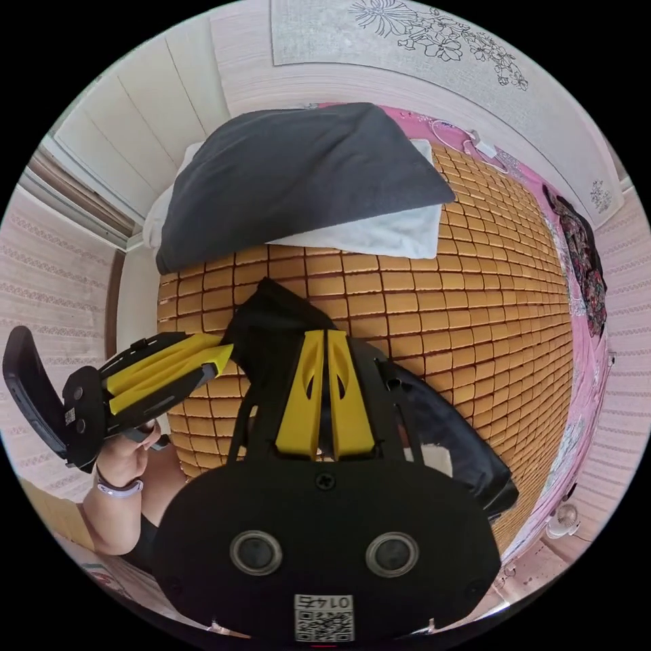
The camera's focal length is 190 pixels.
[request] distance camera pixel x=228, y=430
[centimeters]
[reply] 17.0 centimeters
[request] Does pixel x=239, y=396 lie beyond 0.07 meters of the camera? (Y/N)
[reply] Y
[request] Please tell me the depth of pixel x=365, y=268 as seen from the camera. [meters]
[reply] 0.192 meters
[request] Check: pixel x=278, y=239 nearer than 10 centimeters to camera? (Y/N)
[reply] N
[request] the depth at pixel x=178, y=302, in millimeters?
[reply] 182 millimeters
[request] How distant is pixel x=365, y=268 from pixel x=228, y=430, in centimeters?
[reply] 22.1 centimeters
